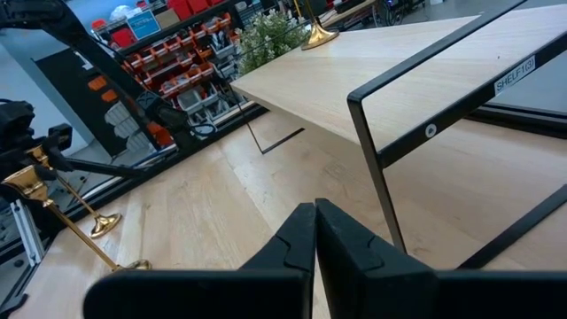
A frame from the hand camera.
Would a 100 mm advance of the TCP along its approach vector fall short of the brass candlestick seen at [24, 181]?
Yes

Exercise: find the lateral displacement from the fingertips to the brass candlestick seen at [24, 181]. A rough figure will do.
Left 288 mm

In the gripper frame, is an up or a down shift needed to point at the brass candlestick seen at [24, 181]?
Down

